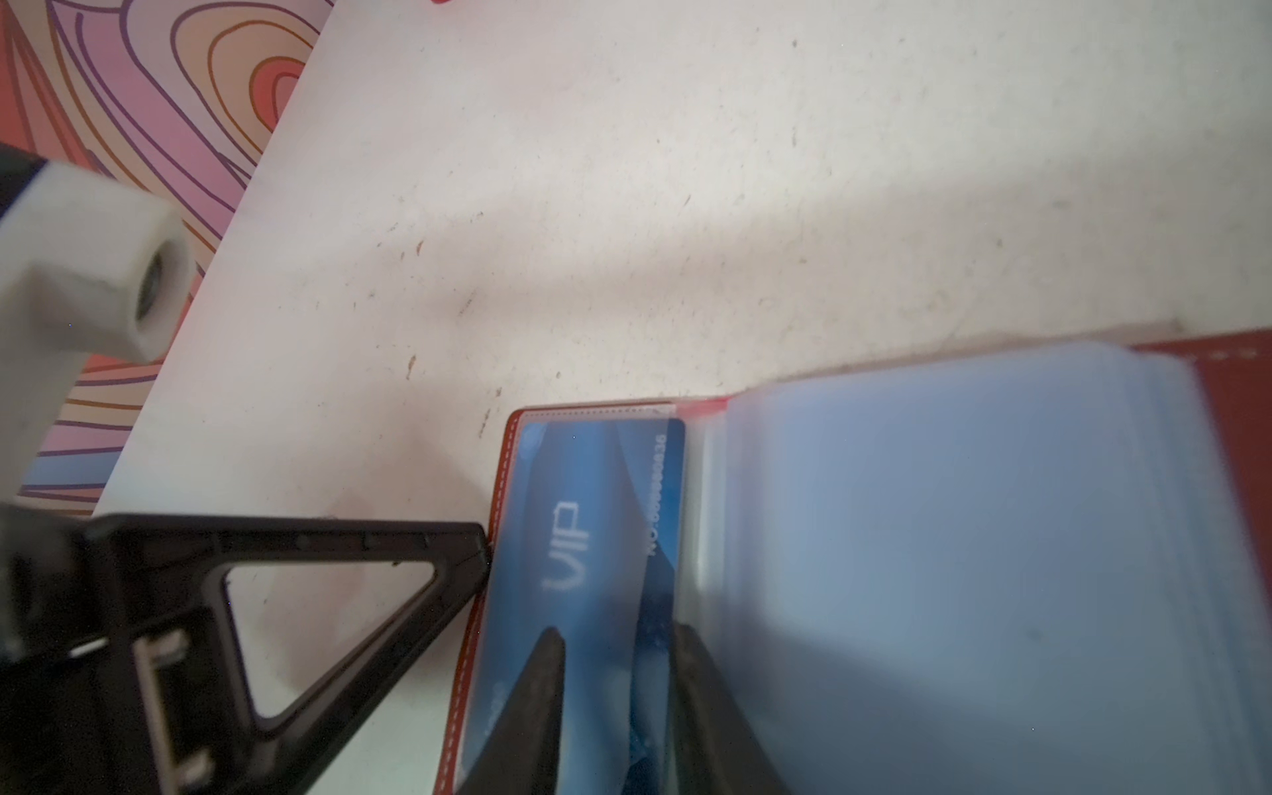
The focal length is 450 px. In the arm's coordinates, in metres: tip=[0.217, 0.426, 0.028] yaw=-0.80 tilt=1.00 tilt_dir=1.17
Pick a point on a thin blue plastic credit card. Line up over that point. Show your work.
Thin blue plastic credit card: at (589, 531)
Going straight down, the gripper lands at: (619, 648)
Gap right in the image ~ -0.007 m
Gap up in the image ~ 0.024 m
Image right, in the arm's axes = (cos(yaw), sin(yaw)) = (cos(-0.80), sin(-0.80)) = (0.697, -0.717)
Image up, in the arm's axes = (-sin(yaw), cos(yaw)) = (0.717, 0.697)
Move = gap right * image right + gap up * image up = -0.007 * (0.697, -0.717) + 0.024 * (0.717, 0.697) = (0.012, 0.022) m
Goal = tip + move = (0.217, 0.426) + (0.012, 0.022) = (0.229, 0.448) m
Distance to move = sqrt(0.012**2 + 0.022**2) = 0.025 m
Lined up already (within 0.02 m)? 0.025 >= 0.02, so no
